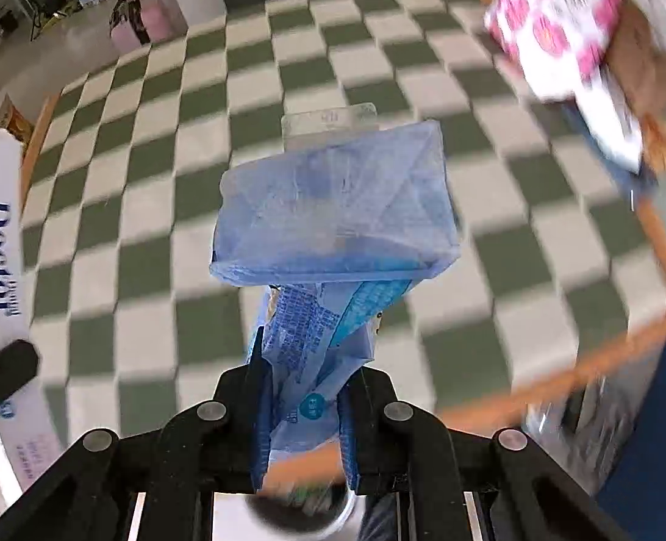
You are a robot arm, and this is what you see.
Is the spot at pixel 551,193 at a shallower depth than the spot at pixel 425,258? no
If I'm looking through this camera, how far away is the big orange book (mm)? not in this picture
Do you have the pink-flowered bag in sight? yes
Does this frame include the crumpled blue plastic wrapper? yes
